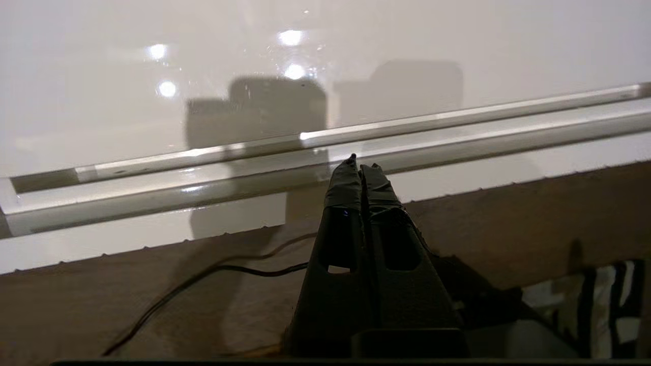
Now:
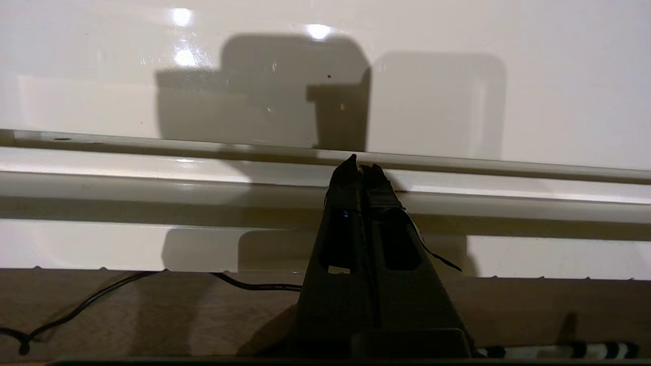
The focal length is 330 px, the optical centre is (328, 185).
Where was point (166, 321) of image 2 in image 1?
[212, 325]
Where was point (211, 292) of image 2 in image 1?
[245, 290]
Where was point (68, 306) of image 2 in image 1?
[125, 331]
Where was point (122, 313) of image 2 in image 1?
[173, 327]
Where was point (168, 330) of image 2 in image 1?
[215, 332]
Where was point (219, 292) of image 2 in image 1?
[253, 288]
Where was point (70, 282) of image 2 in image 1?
[122, 309]
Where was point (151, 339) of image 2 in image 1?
[203, 344]
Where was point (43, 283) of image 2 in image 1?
[99, 315]
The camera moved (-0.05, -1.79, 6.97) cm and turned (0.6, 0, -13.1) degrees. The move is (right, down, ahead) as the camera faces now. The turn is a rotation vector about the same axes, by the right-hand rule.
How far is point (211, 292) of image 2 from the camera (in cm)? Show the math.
In image 1: (245, 290)
Lens distortion: small
Without the rotation = (245, 290) rotated by (-0.6, 0, 13.1) degrees = (223, 272)
Shift in y = 272 - 292 = -20 px
Pixels from centre = 272 - 185 = 87 px
Depth = (focal length * move down - pixels from centre * move ahead) / shift = (330 * (-1.79) - 87 * 6.97) / (-20) = (-590.7 - 606.39) / (-20) = -1197.09 / (-20) = 59.9 cm
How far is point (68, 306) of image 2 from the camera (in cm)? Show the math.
In image 1: (125, 331)
Lens distortion: small
Without the rotation = (125, 331) rotated by (-0.6, 0, 13.1) degrees = (96, 285)
Shift in x = 96 - 68 = 28 px
Pixels from centre = 96 - 328 = -232 px
Depth = (focal length * move right - pixels from centre * move ahead) / shift = (330 * (-0.05) - (-232) * 6.97) / 28 = (-16.5 - (-1617.04)) / 28 = 1600.54 / 28 = 57.2 cm
